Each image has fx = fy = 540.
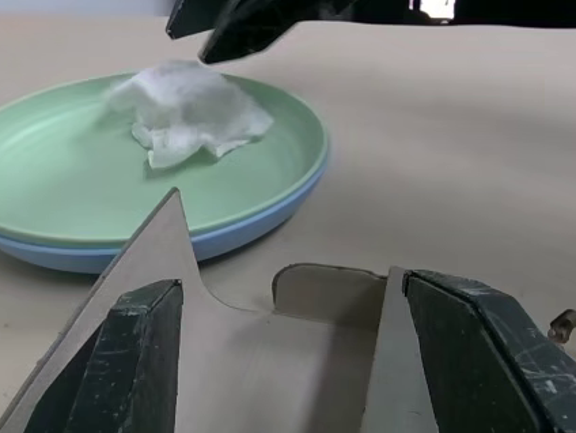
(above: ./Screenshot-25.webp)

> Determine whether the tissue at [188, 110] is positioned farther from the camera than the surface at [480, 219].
yes
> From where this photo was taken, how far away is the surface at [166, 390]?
about 8.1 centimetres
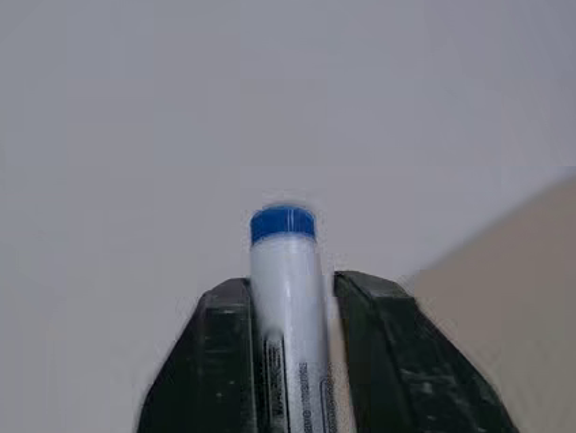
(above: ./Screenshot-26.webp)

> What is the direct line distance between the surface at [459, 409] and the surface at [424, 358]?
about 0.8 centimetres
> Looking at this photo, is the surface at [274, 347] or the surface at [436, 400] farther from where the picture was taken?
the surface at [274, 347]
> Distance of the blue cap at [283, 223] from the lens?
about 9.9 centimetres
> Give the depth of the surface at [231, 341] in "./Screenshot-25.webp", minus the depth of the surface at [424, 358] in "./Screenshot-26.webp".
12.1 centimetres
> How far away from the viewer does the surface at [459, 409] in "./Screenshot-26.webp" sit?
about 6.4 centimetres
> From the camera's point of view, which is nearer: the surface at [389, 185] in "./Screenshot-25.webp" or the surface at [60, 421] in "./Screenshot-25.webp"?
the surface at [60, 421] in "./Screenshot-25.webp"
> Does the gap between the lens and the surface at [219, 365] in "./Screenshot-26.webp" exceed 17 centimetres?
no
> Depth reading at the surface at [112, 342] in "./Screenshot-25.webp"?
about 7.0 centimetres
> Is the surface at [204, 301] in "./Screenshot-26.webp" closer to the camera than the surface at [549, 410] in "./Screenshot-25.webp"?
no
